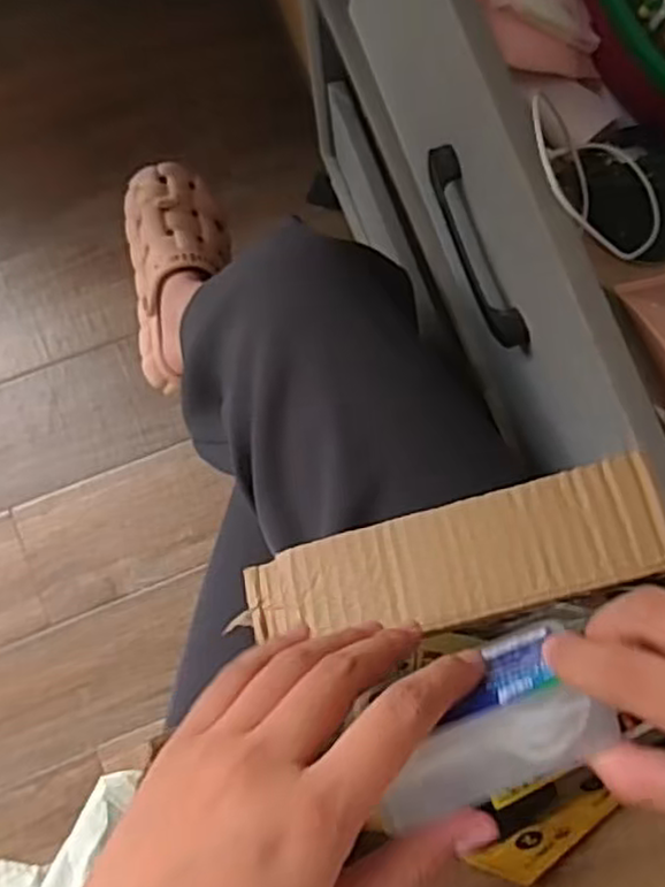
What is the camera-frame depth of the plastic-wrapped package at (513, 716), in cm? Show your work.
Edges: (376, 823), (608, 707)
Real span parallel to the image plane ~ 8.5 cm
Apparent span = sqrt((608 - 376)**2 + (823 - 707)**2) = 259 px
Focal length ~ 790 px
Depth = focal length * real span / apparent span = 790 * 8.5 / 259 = 25.9 cm
